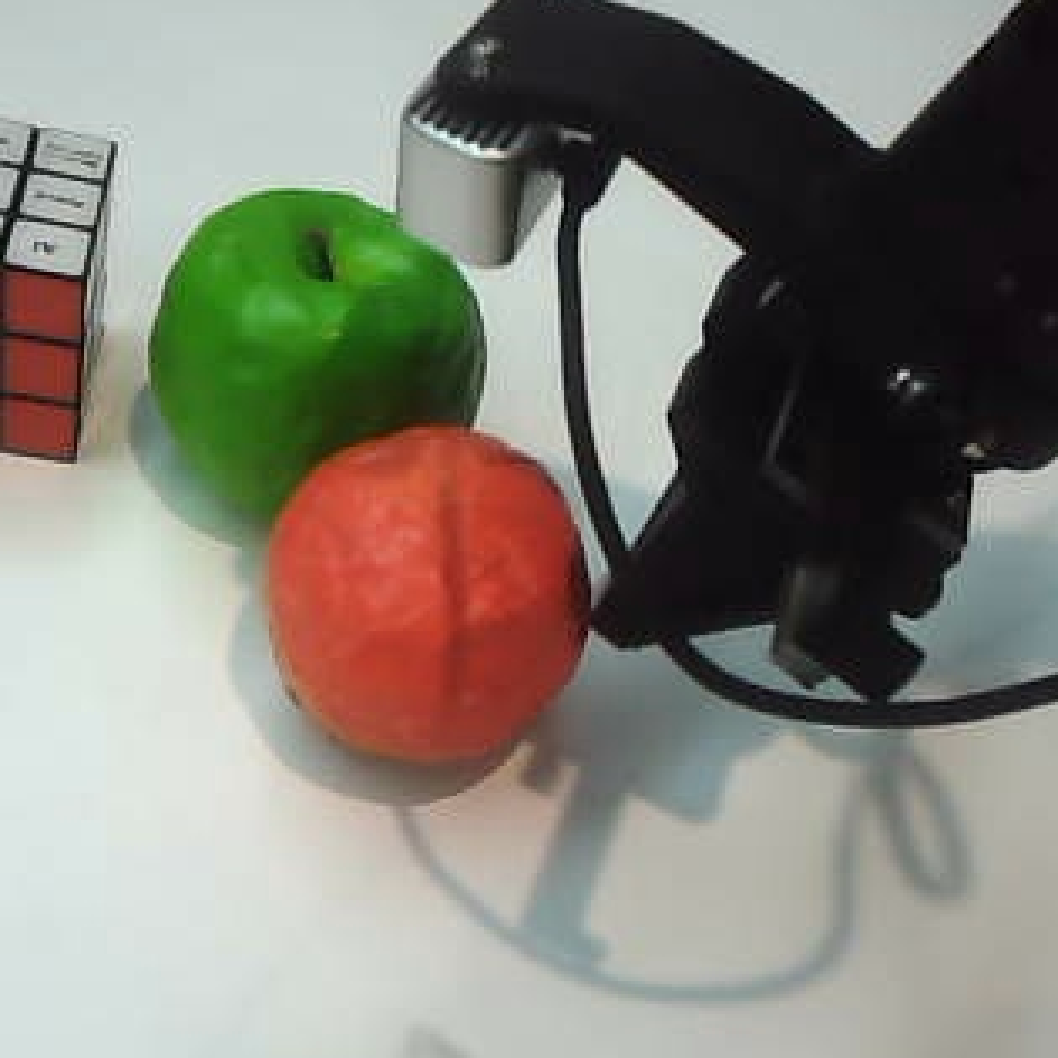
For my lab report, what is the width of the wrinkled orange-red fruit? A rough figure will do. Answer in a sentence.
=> To fit around the wrinkled orange-red fruit, the fingers should spread 0.07 m.
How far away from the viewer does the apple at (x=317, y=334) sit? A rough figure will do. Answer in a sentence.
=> The apple at (x=317, y=334) has a depth from the camera of 0.34 m.
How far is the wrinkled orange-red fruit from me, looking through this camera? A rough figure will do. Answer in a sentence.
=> The scene depth at the wrinkled orange-red fruit is 0.30 m.
